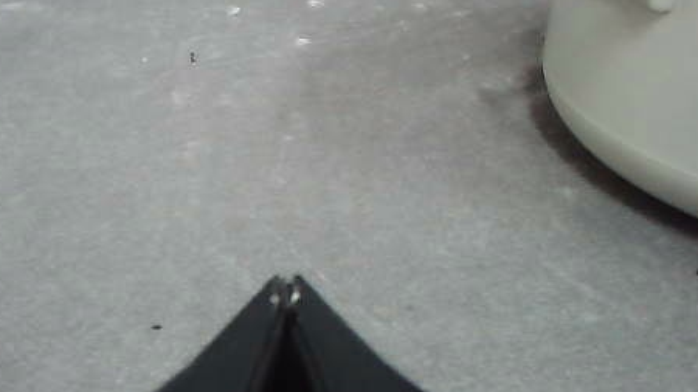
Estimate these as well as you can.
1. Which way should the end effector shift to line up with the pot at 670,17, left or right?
The pot at 670,17 lies to the gripper's right.
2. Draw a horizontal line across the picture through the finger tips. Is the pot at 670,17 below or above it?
In the picture, the pot at 670,17 is above the finger tips.
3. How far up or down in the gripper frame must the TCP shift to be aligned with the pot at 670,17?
Aligning the fingers with the pot at 670,17, as seen in the wrist camera, takes a vertical move of 0.028 metres up.
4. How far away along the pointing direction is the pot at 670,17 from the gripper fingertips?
In the pointing direction, the distance still to close between the jaws and the pot at 670,17 is 0.152 metres.
